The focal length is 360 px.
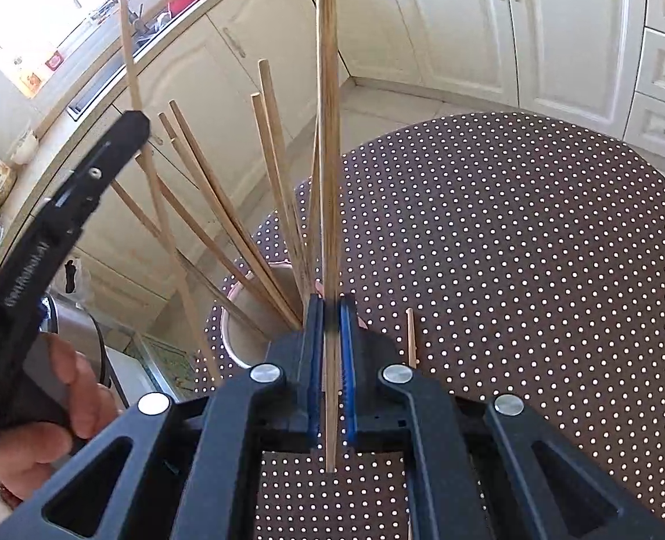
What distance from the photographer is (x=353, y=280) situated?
331 millimetres

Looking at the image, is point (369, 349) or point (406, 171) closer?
point (369, 349)

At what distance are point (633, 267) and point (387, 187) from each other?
25.6 cm

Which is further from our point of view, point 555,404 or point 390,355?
point 555,404

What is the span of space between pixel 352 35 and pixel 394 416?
1394mm

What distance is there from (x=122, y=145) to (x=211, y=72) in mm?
1052

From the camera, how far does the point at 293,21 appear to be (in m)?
1.048

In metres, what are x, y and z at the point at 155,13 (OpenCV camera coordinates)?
(-0.749, -1.039, 1.068)

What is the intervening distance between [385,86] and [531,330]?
133.0cm

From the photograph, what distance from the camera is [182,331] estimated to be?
1190 millimetres

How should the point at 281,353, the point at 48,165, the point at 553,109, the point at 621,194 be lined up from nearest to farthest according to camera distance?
the point at 281,353 → the point at 621,194 → the point at 48,165 → the point at 553,109

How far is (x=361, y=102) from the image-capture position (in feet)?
4.465

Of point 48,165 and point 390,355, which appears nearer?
point 390,355

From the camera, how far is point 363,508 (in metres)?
0.236

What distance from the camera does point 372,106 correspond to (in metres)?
1.327

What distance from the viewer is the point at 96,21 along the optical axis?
0.951m

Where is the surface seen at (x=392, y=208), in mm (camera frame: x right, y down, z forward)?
(60, -60, 346)

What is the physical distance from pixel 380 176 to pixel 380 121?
3.382 ft

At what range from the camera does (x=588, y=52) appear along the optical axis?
2.006 ft

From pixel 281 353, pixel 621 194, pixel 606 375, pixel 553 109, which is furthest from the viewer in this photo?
pixel 553 109

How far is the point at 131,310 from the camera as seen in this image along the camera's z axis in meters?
1.149

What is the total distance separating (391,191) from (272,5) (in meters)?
1.042

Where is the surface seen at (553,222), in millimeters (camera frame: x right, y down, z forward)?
(195, -35, 271)
